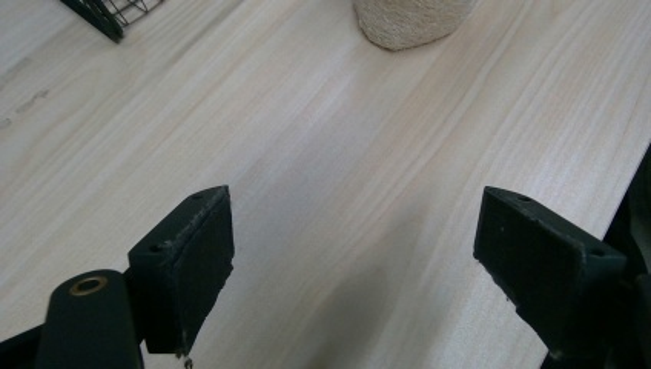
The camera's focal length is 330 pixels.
3D distance between pixel [269, 289] and pixel [68, 102] (centimeters): 15
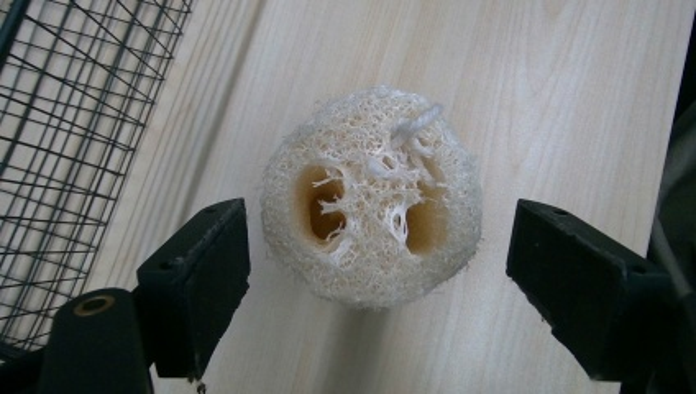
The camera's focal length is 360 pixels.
3D distance between pixel [504, 273] and pixel [296, 339] (centimeters): 10
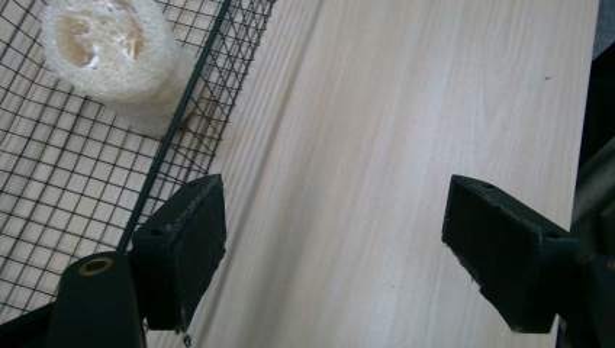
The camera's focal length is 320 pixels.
3D distance between pixel [287, 316] and pixel [231, 315] (centimeters): 4
